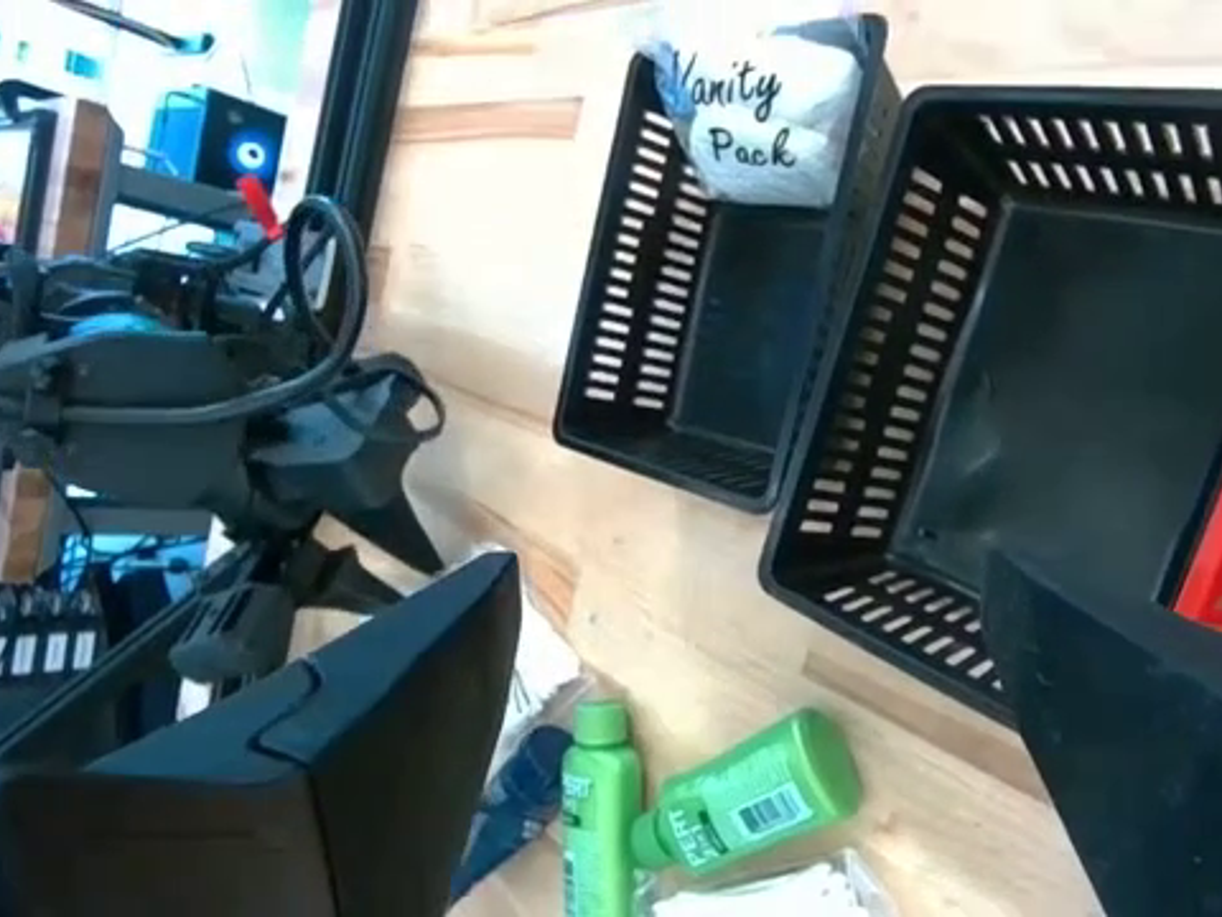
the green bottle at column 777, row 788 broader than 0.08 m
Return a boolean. False
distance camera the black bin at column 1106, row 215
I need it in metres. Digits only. 0.246
